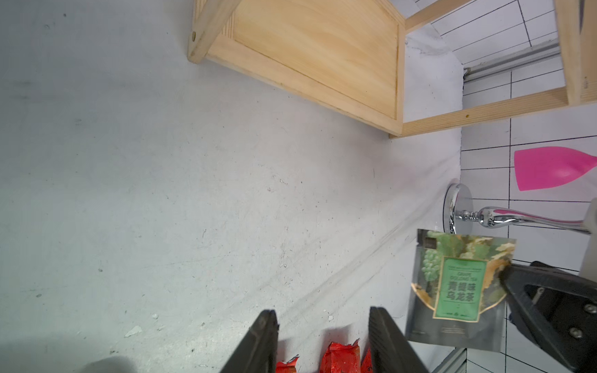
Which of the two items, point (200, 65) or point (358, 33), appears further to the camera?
point (358, 33)

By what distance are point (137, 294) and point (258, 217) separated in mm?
106

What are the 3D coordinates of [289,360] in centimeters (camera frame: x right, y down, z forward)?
(-0.9, 18.1, 25.7)

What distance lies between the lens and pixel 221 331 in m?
0.212

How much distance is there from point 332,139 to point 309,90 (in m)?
0.074

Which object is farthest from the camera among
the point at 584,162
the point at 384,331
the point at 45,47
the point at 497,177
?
the point at 497,177

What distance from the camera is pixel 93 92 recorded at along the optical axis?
163 millimetres

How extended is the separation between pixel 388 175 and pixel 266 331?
34.6 centimetres

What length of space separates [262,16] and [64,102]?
15.7 cm

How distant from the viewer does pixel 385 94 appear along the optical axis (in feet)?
1.094

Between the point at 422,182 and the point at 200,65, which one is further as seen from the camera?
the point at 422,182

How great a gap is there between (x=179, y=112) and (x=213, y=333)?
6.97 inches

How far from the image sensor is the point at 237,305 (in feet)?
0.724

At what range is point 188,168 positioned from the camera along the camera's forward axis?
196mm

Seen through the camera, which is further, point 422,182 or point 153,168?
point 422,182

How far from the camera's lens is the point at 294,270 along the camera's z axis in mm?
261

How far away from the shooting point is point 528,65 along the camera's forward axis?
21.38 inches

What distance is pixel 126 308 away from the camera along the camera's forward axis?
173 millimetres

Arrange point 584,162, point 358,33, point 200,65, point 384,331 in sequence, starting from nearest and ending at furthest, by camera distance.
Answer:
point 384,331 < point 200,65 < point 358,33 < point 584,162

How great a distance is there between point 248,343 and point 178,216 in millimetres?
144

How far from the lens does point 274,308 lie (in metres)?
0.245

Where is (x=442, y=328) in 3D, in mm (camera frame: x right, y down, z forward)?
(127, 117, 194)

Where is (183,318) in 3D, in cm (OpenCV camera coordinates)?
(-9.1, 10.0, 19.4)
